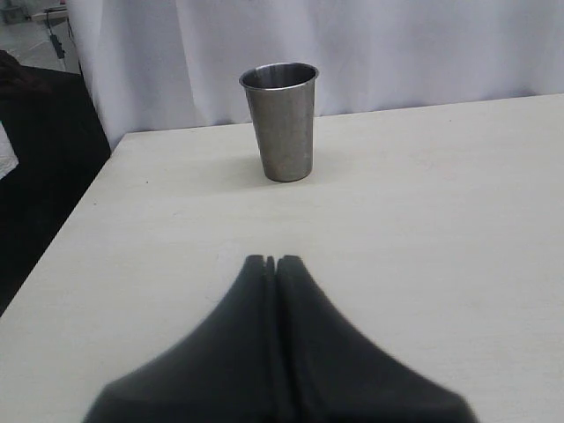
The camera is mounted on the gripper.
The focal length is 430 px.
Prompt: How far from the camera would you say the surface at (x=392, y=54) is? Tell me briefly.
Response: 63.9 centimeters, roughly.

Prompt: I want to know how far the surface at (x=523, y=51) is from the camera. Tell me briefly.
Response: About 64.7 centimeters.

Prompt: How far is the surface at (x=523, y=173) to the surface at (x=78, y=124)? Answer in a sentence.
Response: They're about 58.0 centimeters apart.

